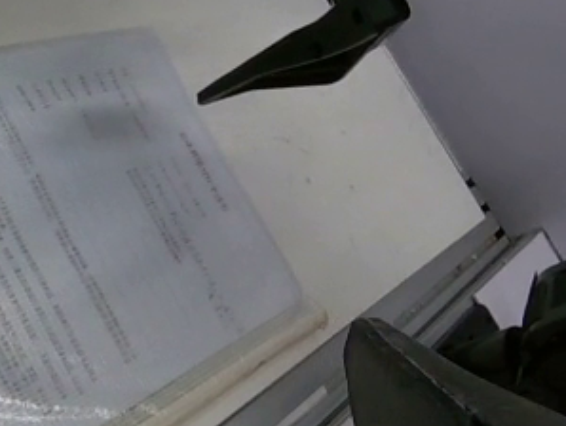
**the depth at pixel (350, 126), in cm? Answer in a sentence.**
The distance from the camera to pixel (350, 126) is 65.8cm.

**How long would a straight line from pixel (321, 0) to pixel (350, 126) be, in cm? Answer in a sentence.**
A string stretched from pixel (321, 0) to pixel (350, 126) would measure 13.9cm.

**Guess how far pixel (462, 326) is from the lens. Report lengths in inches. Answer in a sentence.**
Pixel (462, 326) lies at roughly 25.0in from the camera.

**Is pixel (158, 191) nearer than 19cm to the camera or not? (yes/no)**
no

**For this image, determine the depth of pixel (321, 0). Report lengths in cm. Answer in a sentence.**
Relative to the camera, pixel (321, 0) sits at a depth of 71.8cm.

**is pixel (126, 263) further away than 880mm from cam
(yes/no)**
no

